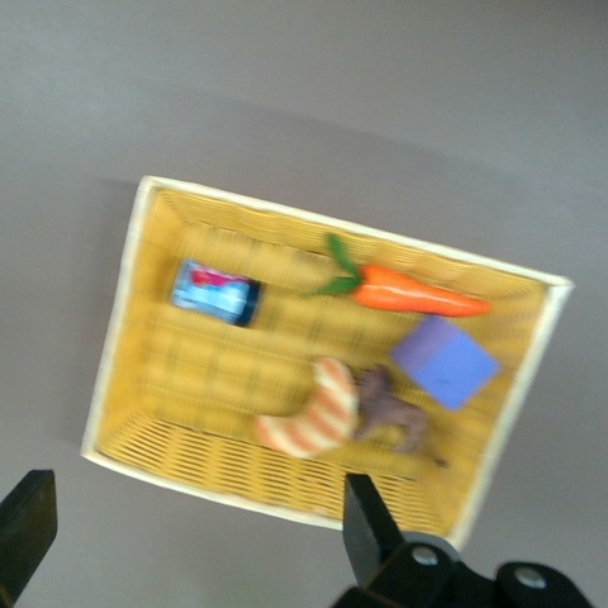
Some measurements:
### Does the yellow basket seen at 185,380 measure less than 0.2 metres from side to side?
no

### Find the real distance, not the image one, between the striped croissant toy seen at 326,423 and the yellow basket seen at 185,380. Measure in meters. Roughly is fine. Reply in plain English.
The striped croissant toy seen at 326,423 and the yellow basket seen at 185,380 sit about 0.15 metres from each other.

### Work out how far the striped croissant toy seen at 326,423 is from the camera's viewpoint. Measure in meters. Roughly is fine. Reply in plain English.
The range from the camera to the striped croissant toy seen at 326,423 is 0.49 metres.

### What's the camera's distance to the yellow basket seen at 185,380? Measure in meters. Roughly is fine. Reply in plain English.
In camera coordinates, the yellow basket seen at 185,380 has a depth of 0.52 metres.

